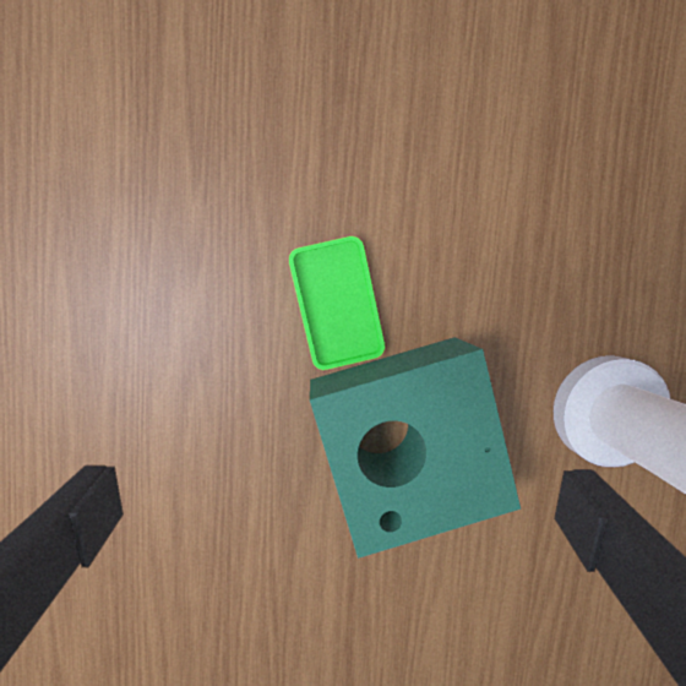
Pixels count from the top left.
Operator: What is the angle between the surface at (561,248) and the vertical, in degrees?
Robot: 90
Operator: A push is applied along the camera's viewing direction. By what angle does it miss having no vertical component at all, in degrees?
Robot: 81
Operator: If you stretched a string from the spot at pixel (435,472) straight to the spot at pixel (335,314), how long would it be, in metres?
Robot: 0.139
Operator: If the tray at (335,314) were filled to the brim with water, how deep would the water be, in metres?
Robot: 0.010
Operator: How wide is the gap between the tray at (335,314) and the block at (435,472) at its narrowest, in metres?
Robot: 0.004
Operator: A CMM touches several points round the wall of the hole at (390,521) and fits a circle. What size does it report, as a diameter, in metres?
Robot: 0.016
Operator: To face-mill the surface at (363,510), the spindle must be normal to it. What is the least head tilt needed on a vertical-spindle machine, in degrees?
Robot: 0
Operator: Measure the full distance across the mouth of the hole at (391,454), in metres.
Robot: 0.048
